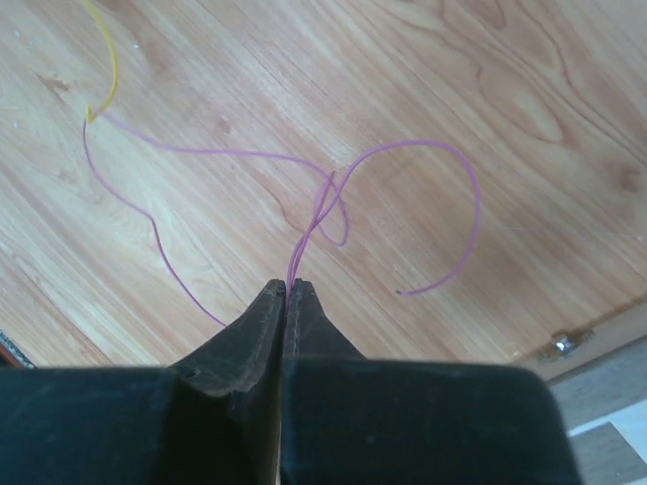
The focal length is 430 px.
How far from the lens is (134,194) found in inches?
9.87

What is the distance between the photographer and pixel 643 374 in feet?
0.588

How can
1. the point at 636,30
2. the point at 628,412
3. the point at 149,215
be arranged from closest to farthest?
the point at 636,30, the point at 628,412, the point at 149,215

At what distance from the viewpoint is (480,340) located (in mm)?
220

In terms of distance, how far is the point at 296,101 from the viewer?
20.7cm

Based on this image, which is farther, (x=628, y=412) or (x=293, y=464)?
(x=628, y=412)

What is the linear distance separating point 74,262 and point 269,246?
146 millimetres

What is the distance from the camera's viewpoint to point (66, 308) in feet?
0.980

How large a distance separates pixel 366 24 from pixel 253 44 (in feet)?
0.179

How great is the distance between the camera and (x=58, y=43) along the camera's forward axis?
0.766 ft

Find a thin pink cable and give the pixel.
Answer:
[423, 142]

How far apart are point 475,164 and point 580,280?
70 millimetres

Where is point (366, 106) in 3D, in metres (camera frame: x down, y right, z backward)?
(-0.062, 0.019, -0.199)

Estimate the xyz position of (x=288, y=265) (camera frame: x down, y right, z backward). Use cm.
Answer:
(1.2, -1.9, -23.6)

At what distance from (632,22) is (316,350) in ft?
0.567

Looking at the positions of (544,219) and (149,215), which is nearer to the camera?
(544,219)

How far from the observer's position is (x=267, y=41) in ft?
0.664

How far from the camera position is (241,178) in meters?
0.228
